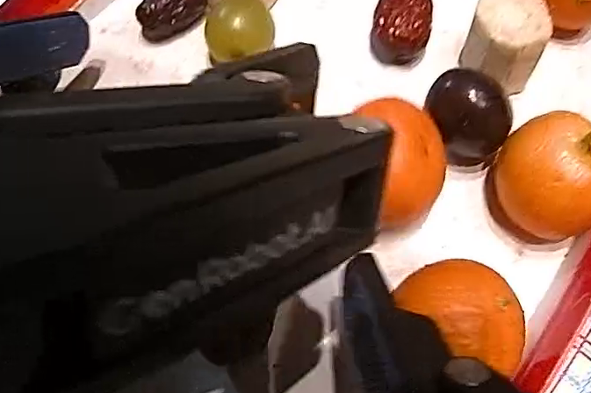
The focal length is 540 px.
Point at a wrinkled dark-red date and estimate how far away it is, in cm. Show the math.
Position in the image: (403, 16)
Opposite edges: (373, 16), (432, 26)
Size in the image = √((432 − 373)² + (26 − 16)²) = 60 px
Real size ≈ 2.0 cm
Distance = focal length × real size / size in the image = 540 × 2.0 / 60 = 18.0 cm
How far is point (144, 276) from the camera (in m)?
0.052
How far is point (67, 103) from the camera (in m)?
0.073
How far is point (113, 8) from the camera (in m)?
0.213
